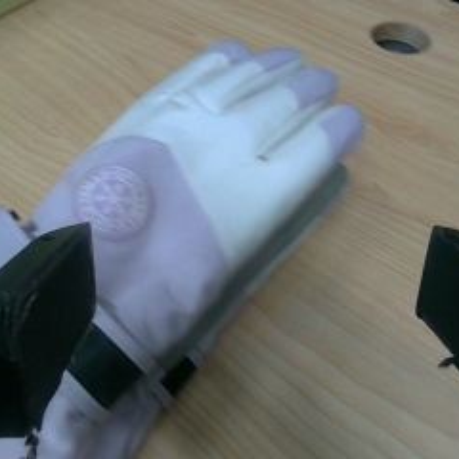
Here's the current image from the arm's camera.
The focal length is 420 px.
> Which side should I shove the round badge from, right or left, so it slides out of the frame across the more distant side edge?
Left.
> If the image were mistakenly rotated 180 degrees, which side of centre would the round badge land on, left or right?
Right.
